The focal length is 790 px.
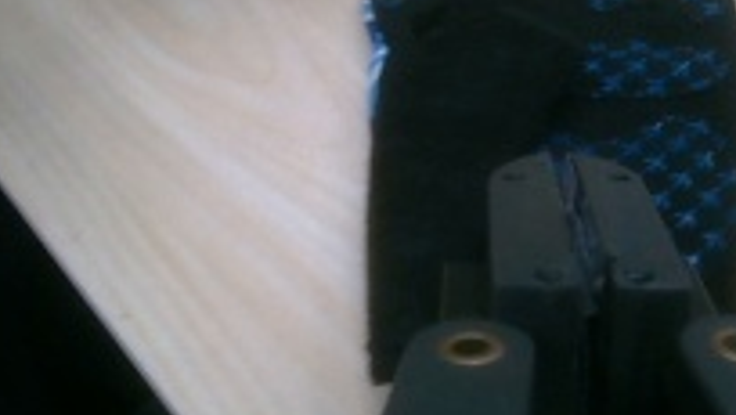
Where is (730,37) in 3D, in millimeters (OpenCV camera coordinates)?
(81, -38, 164)

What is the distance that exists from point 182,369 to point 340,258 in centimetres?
3.8

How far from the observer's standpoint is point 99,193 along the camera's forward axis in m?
0.19

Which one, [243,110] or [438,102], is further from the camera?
[243,110]

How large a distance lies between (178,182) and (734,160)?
0.402 ft

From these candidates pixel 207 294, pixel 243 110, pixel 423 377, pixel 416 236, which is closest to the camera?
pixel 423 377

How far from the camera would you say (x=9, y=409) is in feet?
0.99

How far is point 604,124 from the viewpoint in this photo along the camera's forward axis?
0.525ft

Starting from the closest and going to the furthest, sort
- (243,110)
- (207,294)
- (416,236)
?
(416,236), (207,294), (243,110)

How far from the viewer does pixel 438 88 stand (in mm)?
167

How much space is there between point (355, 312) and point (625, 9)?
95 millimetres

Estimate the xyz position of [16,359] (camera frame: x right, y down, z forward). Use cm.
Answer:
(-12.8, 5.5, 31.5)

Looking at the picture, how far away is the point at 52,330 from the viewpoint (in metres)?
0.32

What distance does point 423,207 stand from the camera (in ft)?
0.50

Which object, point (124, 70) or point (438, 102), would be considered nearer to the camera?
point (438, 102)

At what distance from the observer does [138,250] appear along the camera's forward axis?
181 millimetres

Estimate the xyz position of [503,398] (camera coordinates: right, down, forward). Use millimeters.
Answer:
(11, 15, 61)

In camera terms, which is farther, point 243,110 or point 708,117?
point 243,110

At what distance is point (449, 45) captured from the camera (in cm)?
17.3

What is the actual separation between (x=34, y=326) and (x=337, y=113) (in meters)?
0.19

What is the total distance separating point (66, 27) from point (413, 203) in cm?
12.2

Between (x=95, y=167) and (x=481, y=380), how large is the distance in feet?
0.50

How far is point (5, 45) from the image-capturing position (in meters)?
0.22
